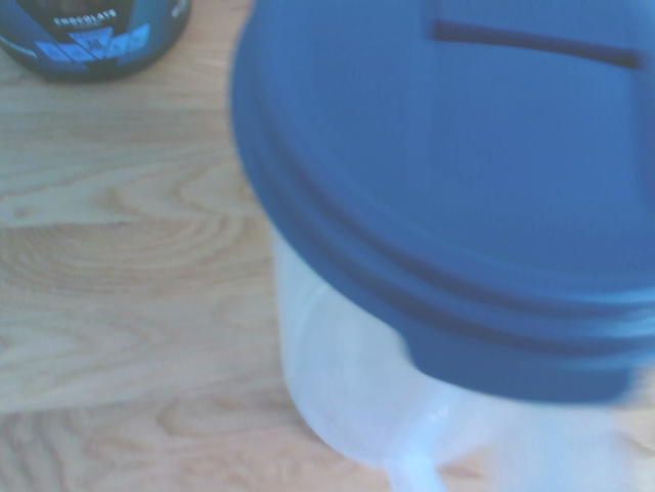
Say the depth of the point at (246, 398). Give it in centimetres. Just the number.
30.7
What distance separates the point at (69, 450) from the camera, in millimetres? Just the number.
290
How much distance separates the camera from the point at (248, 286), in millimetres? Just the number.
337
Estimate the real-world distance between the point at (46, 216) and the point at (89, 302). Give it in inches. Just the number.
2.4
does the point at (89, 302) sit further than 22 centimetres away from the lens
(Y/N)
Y
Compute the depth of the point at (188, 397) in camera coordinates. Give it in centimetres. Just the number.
30.6
